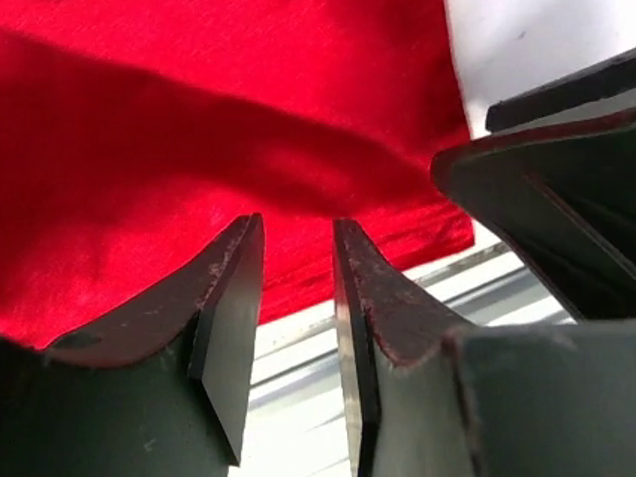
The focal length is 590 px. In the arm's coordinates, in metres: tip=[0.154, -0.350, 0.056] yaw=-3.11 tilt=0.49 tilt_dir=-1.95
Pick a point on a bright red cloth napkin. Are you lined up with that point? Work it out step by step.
Bright red cloth napkin: at (132, 23)
Spot straight below the gripper: (271, 158)
Gap right in the picture: about -0.038 m
Gap up in the picture: about 0.045 m
Picture right, in the arm's axes = (cos(yaw), sin(yaw)) = (cos(-3.11), sin(-3.11)) = (-1.000, -0.032)
Picture up, in the arm's axes = (-sin(yaw), cos(yaw)) = (0.032, -1.000)
Move = gap right * picture right + gap up * picture up = -0.038 * (-1.000, -0.032) + 0.045 * (0.032, -1.000) = (0.039, -0.044) m
New position = tip + move = (0.154, -0.350) + (0.039, -0.044) = (0.193, -0.394) m
Length of the move = sqrt(0.039^2 + (-0.044)^2) = 0.059 m
Lined up (within 0.02 m)? 0.059 >= 0.02, so no
